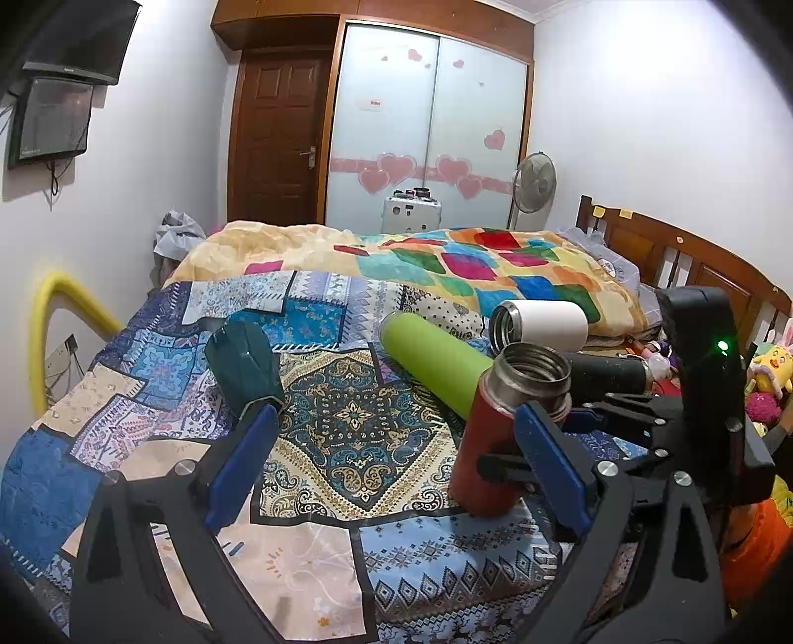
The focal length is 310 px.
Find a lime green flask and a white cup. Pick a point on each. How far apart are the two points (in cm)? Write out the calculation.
Lime green flask: pixel (436, 362), depth ≈ 30.0 cm
White cup: pixel (540, 322), depth ≈ 36.2 cm
Gap across the image ≈ 15.0 cm
Depth gap = 36.2 - 30.0 = 6.2 cm
Distance = √(gap across the image² + depth gap²) = √(15.0² + 6.2²) = 16.2 cm
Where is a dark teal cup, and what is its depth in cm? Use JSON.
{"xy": [246, 367], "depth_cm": 24.8}
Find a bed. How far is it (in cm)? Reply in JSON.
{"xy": [149, 446], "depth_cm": 19.4}
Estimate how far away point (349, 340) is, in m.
0.552
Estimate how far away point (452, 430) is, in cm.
27.1
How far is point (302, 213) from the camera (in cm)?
252.4
